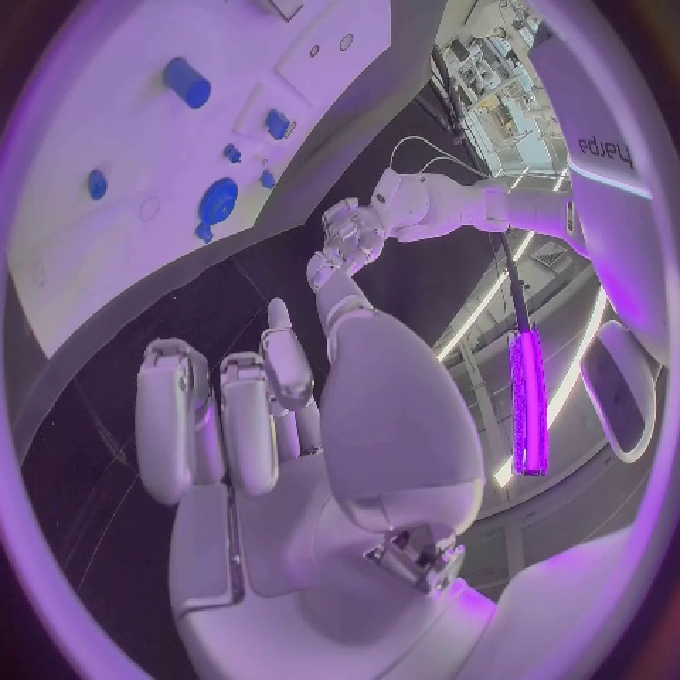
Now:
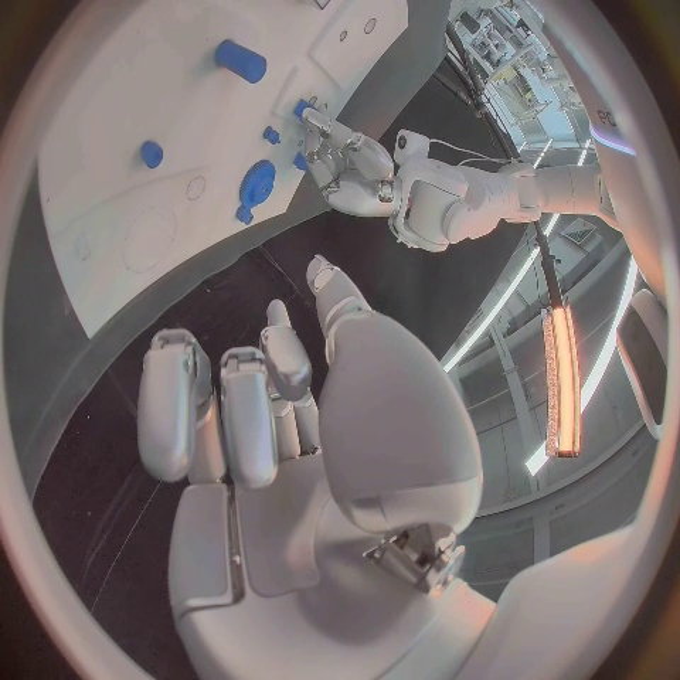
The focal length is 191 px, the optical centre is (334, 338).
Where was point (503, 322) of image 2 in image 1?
[472, 339]
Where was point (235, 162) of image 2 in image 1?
[192, 181]
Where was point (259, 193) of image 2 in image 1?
[220, 211]
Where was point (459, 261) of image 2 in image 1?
[429, 281]
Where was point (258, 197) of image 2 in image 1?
[219, 215]
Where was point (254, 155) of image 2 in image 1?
[213, 173]
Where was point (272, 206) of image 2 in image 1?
[236, 222]
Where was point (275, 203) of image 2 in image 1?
[239, 220]
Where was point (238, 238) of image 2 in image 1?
[198, 255]
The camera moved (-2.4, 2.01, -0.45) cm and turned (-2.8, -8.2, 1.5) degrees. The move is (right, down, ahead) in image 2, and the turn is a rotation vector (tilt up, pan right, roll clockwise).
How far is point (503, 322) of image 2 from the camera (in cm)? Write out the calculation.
Match in image 1: (472, 339)
Lens distortion: too large to triangulate
Estimated depth ≈ 227.7 cm
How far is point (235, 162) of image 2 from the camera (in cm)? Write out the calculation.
Match in image 1: (192, 181)
Lens distortion: too large to triangulate
Estimated depth ≈ 16.7 cm
